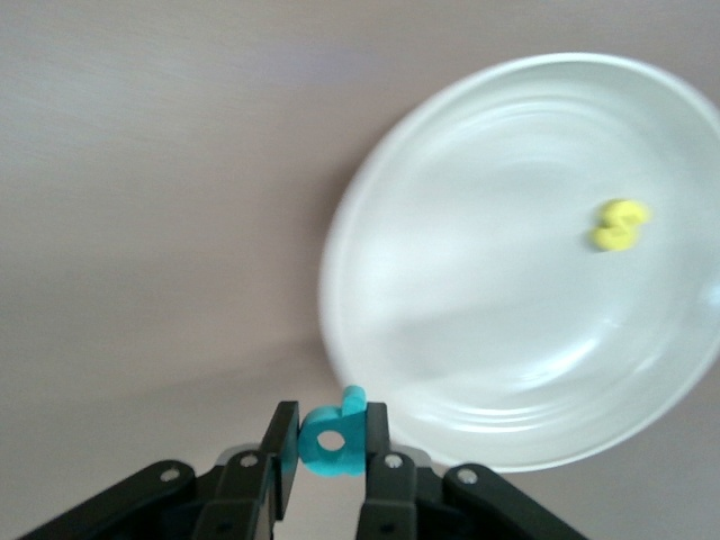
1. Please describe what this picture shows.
A black gripper holds a small turquoise piece with a round hole beside a white plate, on which a yellow S-shaped piece rests.
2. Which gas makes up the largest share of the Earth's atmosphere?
Nitrogen makes up the largest share of the Earth's atmosphere.
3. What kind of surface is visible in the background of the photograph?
The background is a smooth, plain, greyish-beige surface.
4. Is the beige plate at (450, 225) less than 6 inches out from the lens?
no
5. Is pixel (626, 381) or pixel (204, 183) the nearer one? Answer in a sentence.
I'd say pixel (204, 183).
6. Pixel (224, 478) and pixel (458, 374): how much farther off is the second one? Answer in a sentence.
I'd say 4.6 inches.
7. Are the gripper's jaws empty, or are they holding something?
Holding something
